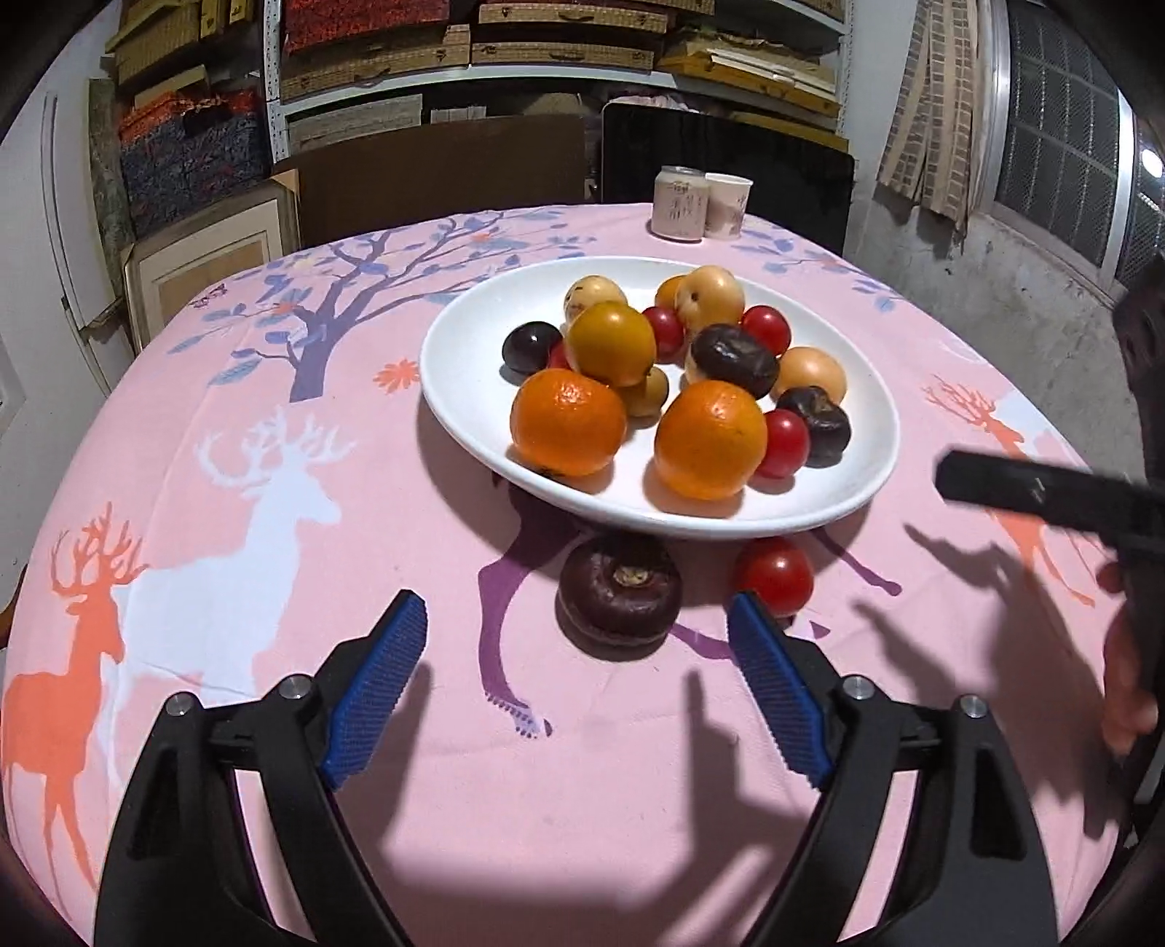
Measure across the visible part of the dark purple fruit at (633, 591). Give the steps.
Real size: about 4.1 cm
Edges: (558, 584), (681, 596)
Size in the image = sqrt((681 - 558)^2 + (596 - 584)^2) = 124 px
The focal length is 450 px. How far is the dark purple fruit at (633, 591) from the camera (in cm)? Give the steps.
Distance from the camera = focal length * real size / size in the image = 450 * 4.1 / 124 = 14.9 cm
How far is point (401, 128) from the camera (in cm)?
88.7
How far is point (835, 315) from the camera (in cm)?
35.4
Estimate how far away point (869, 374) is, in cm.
22.0
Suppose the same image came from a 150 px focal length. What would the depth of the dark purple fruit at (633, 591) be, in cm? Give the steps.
Distance from the camera = focal length * real size / size in the image = 150 * 4.1 / 124 = 5.0 cm
